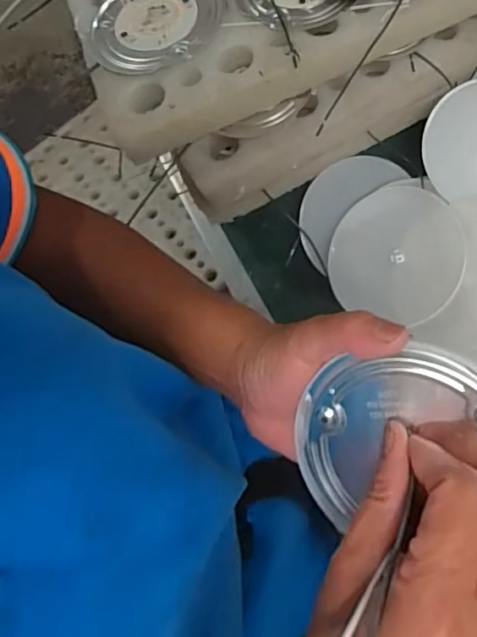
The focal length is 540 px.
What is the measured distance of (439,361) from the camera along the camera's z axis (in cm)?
23.4

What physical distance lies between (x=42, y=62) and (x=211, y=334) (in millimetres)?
1687

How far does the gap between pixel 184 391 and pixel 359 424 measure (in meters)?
0.097

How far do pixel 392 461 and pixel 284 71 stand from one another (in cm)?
25.9

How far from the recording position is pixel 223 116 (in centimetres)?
38.6

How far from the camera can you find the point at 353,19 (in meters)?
0.356

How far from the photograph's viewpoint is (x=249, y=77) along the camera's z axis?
1.197 feet

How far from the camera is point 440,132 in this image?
1.304ft

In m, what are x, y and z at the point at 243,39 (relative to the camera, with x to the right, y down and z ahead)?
(-0.002, -0.206, 0.376)

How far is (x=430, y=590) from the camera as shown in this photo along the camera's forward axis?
20.2 cm

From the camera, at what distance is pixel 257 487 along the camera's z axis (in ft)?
1.321

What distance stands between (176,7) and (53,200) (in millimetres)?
173

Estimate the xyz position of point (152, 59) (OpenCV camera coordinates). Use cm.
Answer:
(-6.7, -18.9, 38.7)

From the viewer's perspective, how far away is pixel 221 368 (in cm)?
31.3

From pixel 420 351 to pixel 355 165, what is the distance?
254mm

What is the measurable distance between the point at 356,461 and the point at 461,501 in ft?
0.240

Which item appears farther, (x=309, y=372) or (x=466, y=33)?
(x=466, y=33)

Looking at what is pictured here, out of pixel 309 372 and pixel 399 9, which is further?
pixel 399 9

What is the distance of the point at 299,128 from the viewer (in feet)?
1.264

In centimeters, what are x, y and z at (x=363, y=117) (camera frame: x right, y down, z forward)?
(9.6, -15.6, 40.0)
